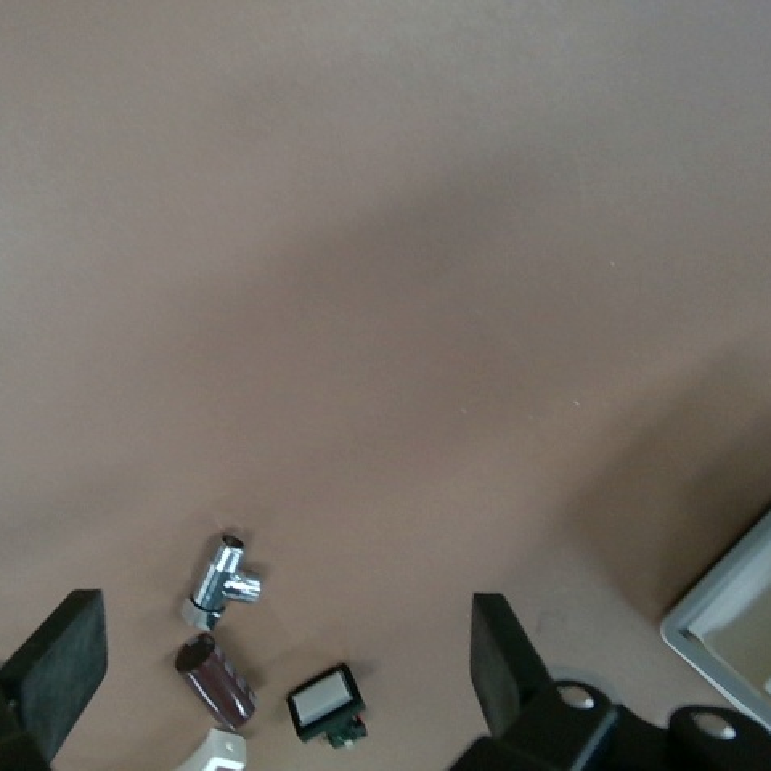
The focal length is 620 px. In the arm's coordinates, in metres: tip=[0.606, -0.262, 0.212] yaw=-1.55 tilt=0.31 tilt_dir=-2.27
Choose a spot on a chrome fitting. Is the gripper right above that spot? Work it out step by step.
Chrome fitting: at (227, 582)
Spot straight below the gripper: (223, 396)
Error right in the image ≈ -0.007 m
Error up in the image ≈ -0.117 m
Image right, in the arm's axes = (cos(yaw), sin(yaw)) = (cos(-1.55), sin(-1.55)) = (0.021, -1.000)
Image up, in the arm's axes = (-sin(yaw), cos(yaw)) = (1.000, 0.021)
Move = error right × image right + error up × image up = -0.007 × (0.021, -1.000) + (-0.117) × (1.000, 0.021) = (-0.117, 0.005) m
Target = tip + move = (0.606, -0.262) + (-0.117, 0.005) = (0.489, -0.257) m
Length of the move = √((-0.117)² + 0.005²) = 0.117 m
Lined up (within 0.02 m)? 0.117 ≥ 0.02, so no
